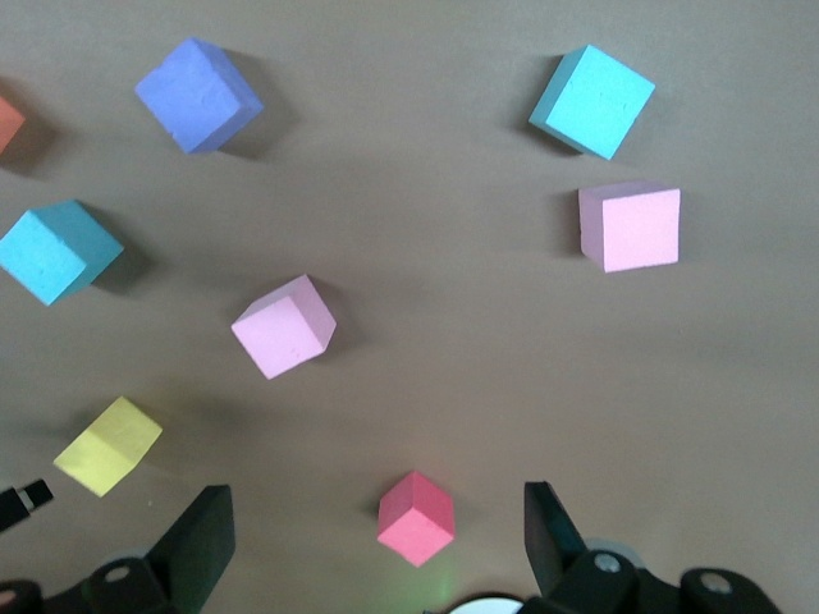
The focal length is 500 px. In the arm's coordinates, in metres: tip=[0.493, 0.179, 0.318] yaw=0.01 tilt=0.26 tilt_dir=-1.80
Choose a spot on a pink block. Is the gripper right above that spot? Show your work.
Pink block: at (286, 329)
Spot straight below the gripper: (417, 249)
Offset right in the image ≈ -0.113 m
Offset up in the image ≈ -0.056 m
Image right, in the arm's axes = (cos(yaw), sin(yaw)) = (cos(0.01), sin(0.01)) = (1.000, 0.010)
Image up, in the arm's axes = (-sin(yaw), cos(yaw)) = (-0.010, 1.000)
Move = offset right × image right + offset up × image up = -0.113 × (1.000, 0.010) + (-0.056) × (-0.010, 1.000) = (-0.112, -0.057) m
Goal = tip + move = (0.493, 0.179) + (-0.112, -0.057) = (0.381, 0.122) m
Length of the move = √((-0.112)² + (-0.057)²) = 0.126 m
Lined up (within 0.02 m)? 0.126 ≥ 0.02, so no
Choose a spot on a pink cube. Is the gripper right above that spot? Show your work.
Pink cube: at (630, 220)
Spot straight below the gripper: (417, 249)
Offset right in the image ≈ 0.170 m
Offset up in the image ≈ 0.038 m
Image right, in the arm's axes = (cos(yaw), sin(yaw)) = (cos(0.01), sin(0.01)) = (1.000, 0.010)
Image up, in the arm's axes = (-sin(yaw), cos(yaw)) = (-0.010, 1.000)
Move = offset right × image right + offset up × image up = 0.170 × (1.000, 0.010) + 0.038 × (-0.010, 1.000) = (0.170, 0.040) m
Goal = tip + move = (0.493, 0.179) + (0.170, 0.040) = (0.663, 0.219) m
Length of the move = √(0.170² + 0.040²) = 0.175 m
Lined up (within 0.02 m)? 0.175 ≥ 0.02, so no
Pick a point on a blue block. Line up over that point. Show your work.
Blue block: at (197, 95)
Spot straight below the gripper: (417, 249)
Offset right in the image ≈ -0.162 m
Offset up in the image ≈ 0.135 m
Image right, in the arm's axes = (cos(yaw), sin(yaw)) = (cos(0.01), sin(0.01)) = (1.000, 0.010)
Image up, in the arm's axes = (-sin(yaw), cos(yaw)) = (-0.010, 1.000)
Move = offset right × image right + offset up × image up = -0.162 × (1.000, 0.010) + 0.135 × (-0.010, 1.000) = (-0.163, 0.133) m
Goal = tip + move = (0.493, 0.179) + (-0.163, 0.133) = (0.330, 0.312) m
Length of the move = √((-0.163)² + 0.133²) = 0.210 m
Lined up already (within 0.02 m)? 0.210 ≥ 0.02, so no
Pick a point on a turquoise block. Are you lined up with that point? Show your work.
Turquoise block: at (55, 250)
Spot straight below the gripper: (417, 249)
Offset right in the image ≈ -0.301 m
Offset up in the image ≈ 0.018 m
Image right, in the arm's axes = (cos(yaw), sin(yaw)) = (cos(0.01), sin(0.01)) = (1.000, 0.010)
Image up, in the arm's axes = (-sin(yaw), cos(yaw)) = (-0.010, 1.000)
Move = offset right × image right + offset up × image up = -0.301 × (1.000, 0.010) + 0.018 × (-0.010, 1.000) = (-0.301, 0.015) m
Goal = tip + move = (0.493, 0.179) + (-0.301, 0.015) = (0.192, 0.194) m
Length of the move = √((-0.301)² + 0.015²) = 0.301 m
Lined up (within 0.02 m)? 0.301 ≥ 0.02, so no
